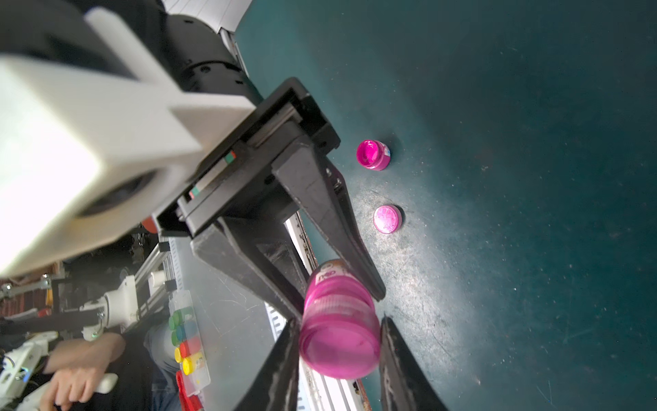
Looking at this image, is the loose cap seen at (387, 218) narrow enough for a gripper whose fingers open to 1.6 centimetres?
No

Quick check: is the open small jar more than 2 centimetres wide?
Yes

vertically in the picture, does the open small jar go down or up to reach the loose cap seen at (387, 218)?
Down

